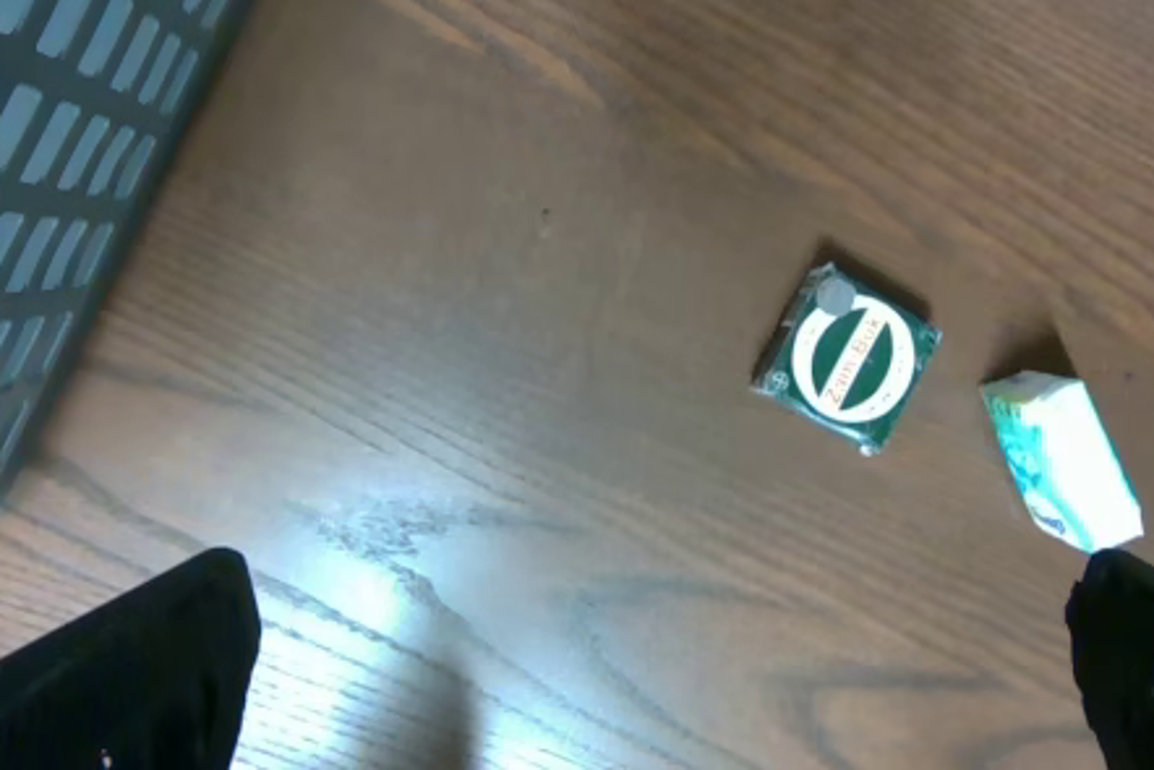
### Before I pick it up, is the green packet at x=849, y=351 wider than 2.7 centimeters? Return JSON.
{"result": true}

